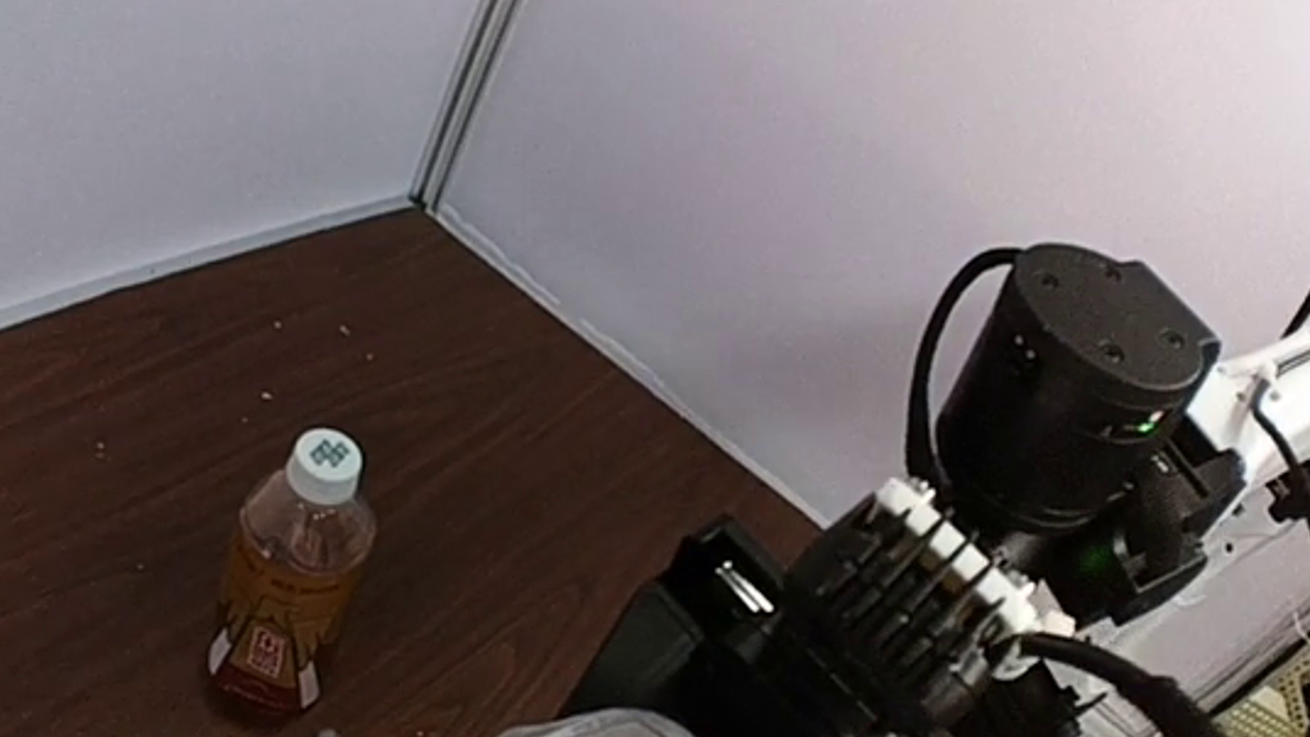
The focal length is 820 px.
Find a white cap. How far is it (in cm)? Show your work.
Pixel: (324, 466)
Endpoints: (287, 467), (361, 467)
Size in the image = 361 - 287 = 74 px
Real size ≈ 3.1 cm
Distance from the camera = focal length · real size / size in the image = 820 · 3.1 / 74 = 34.4 cm
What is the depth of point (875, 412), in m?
0.743
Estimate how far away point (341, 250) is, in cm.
77.2
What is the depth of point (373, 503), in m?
0.558
